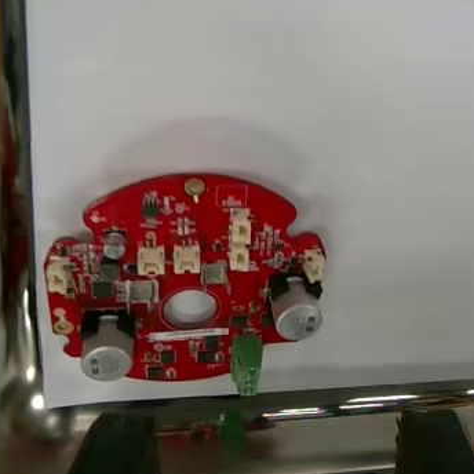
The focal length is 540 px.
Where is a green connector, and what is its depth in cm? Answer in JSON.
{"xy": [247, 353], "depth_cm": 19.7}
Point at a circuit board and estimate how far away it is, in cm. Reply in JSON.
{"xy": [233, 248], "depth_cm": 17.5}
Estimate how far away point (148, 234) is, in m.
0.168
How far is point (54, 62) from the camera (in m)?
0.158
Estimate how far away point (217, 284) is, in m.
0.184
